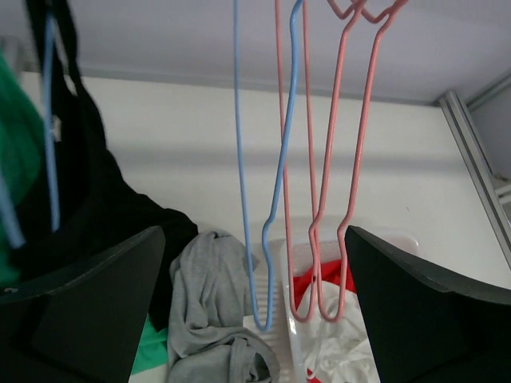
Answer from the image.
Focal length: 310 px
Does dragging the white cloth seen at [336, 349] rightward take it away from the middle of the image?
yes
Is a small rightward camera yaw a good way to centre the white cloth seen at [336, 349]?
yes
